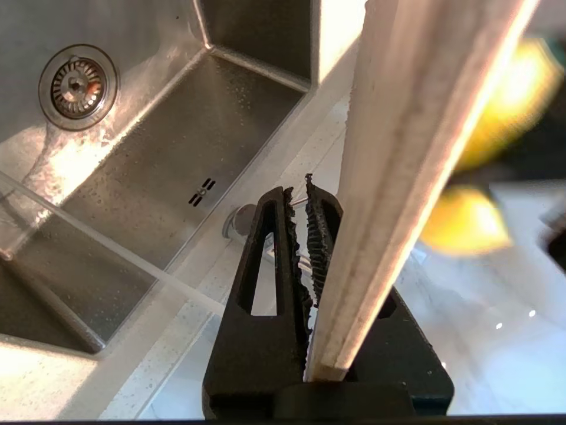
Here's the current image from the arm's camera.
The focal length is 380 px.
From where the picture was taken, the sink at 132,171 is about 56 centimeters away.
The point at 426,266 sits 59 centimeters from the camera.
From the viewpoint of this photo, the point at 43,69 is 44 centimeters away.
Of the point at 79,228 and the point at 55,53, the camera is farther from the point at 79,228.
Going straight from the point at 43,69 to the sink at 132,171 covers 18 centimeters.
Judging by eye, the point at 190,62 is 63 centimeters from the camera.
Of the point at 539,260 and the point at 60,347, the shallower in depth is the point at 60,347.
